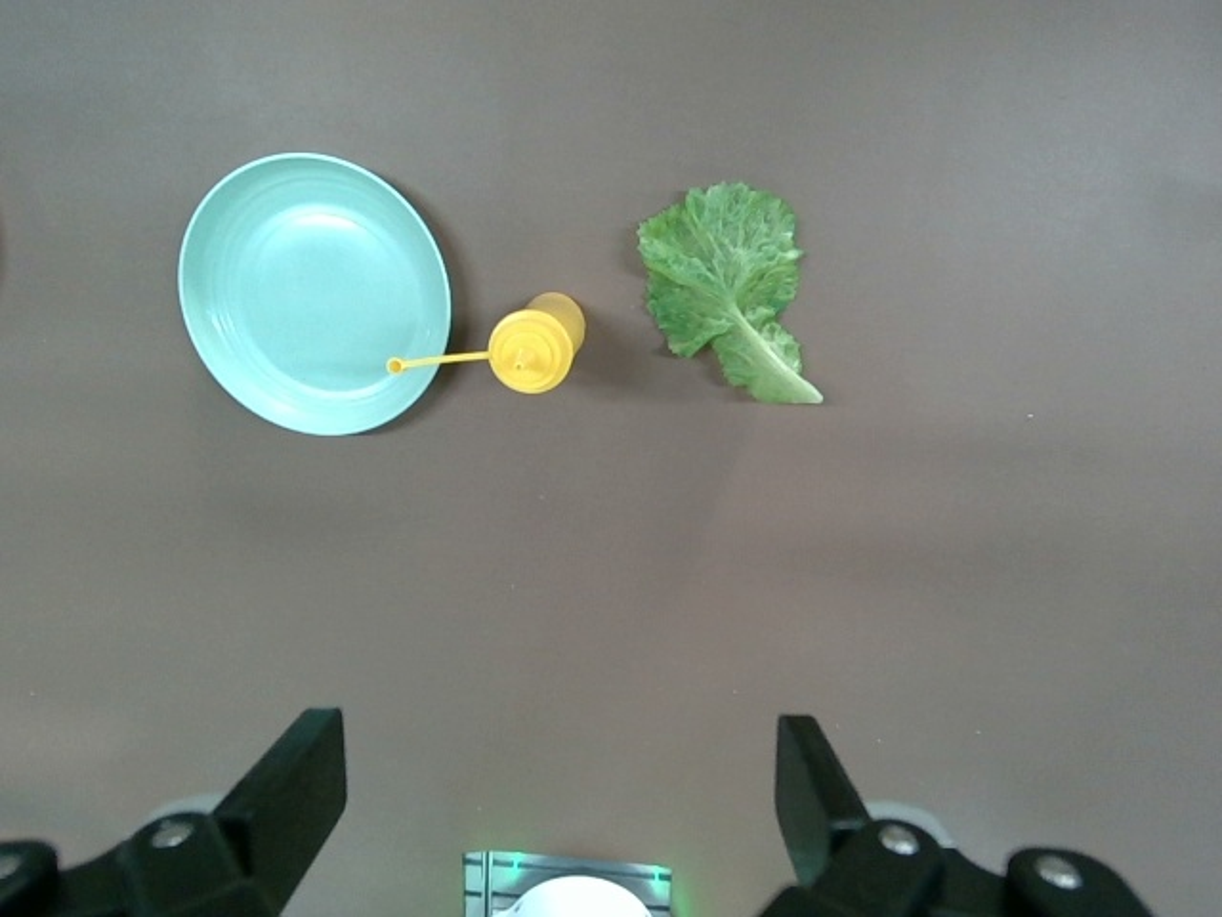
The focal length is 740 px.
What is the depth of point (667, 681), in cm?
63.5
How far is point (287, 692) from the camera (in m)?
0.65
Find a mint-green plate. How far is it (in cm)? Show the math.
Pixel: (312, 272)
Edges: (315, 155), (315, 432)
Span in pixels = 432 - 155 = 277 px
True span ~ 19.7 cm
Depth = focal length * true span / span in pixels = 740 * 19.7 / 277 = 52.6 cm
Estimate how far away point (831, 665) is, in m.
0.62
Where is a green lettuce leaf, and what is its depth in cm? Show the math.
Pixel: (718, 253)
Edges: (712, 187), (738, 384)
Span in pixels = sqrt((738 - 712)**2 + (384 - 187)**2) = 199 px
True span ~ 13.9 cm
Depth = focal length * true span / span in pixels = 740 * 13.9 / 199 = 51.7 cm
